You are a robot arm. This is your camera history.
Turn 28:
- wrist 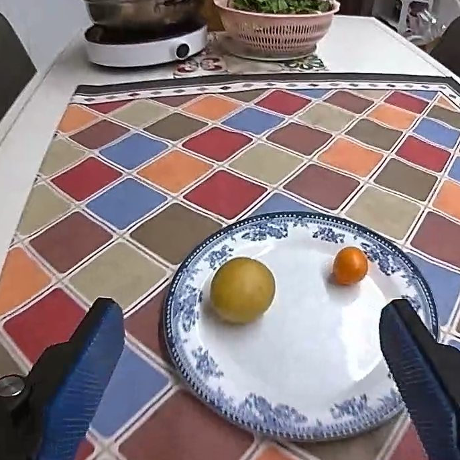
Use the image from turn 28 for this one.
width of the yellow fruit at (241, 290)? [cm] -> 4.8 cm.
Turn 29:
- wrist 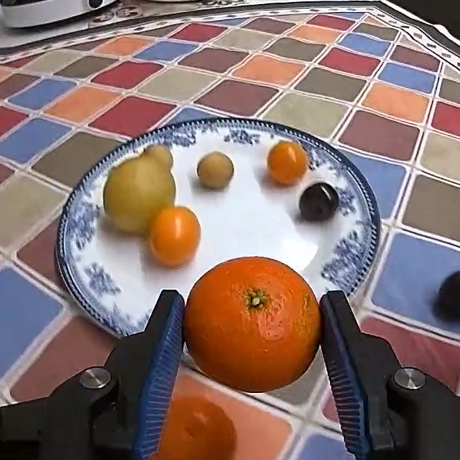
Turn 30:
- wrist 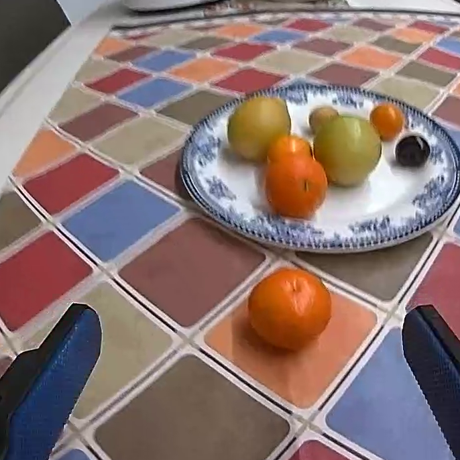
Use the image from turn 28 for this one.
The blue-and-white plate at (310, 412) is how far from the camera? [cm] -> 24.8 cm.
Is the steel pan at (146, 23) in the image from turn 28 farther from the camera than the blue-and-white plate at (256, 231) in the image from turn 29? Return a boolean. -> True
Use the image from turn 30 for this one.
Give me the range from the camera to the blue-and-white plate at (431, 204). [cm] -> 25.7 cm.
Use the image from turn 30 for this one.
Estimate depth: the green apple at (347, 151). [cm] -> 26.6 cm.
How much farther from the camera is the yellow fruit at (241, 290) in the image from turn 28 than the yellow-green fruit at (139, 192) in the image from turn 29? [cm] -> 4.4 cm.
